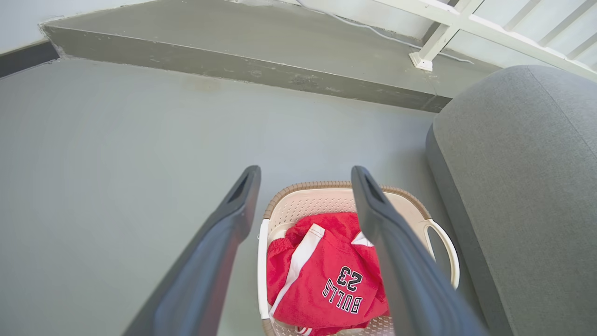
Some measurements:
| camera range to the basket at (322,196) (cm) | 36.4 |
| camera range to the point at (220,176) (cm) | 45.6 |
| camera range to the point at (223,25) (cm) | 57.2 |
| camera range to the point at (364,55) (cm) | 68.4 |
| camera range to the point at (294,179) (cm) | 49.8 |
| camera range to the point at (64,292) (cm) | 30.3 |
